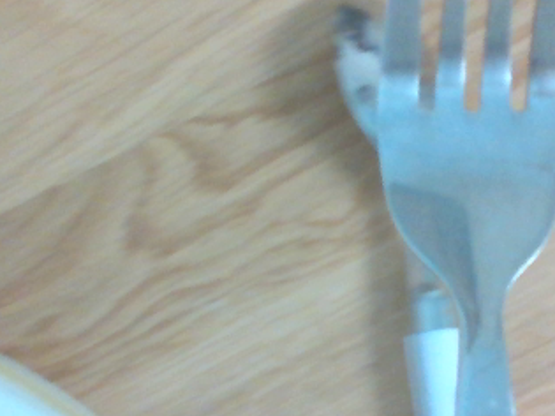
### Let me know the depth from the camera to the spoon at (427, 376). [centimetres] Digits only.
25.0

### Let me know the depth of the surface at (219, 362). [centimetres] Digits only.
25.9

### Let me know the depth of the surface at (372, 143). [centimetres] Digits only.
27.3

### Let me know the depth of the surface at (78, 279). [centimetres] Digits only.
26.1

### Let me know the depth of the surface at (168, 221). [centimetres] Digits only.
26.6

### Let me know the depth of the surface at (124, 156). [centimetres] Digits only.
26.9

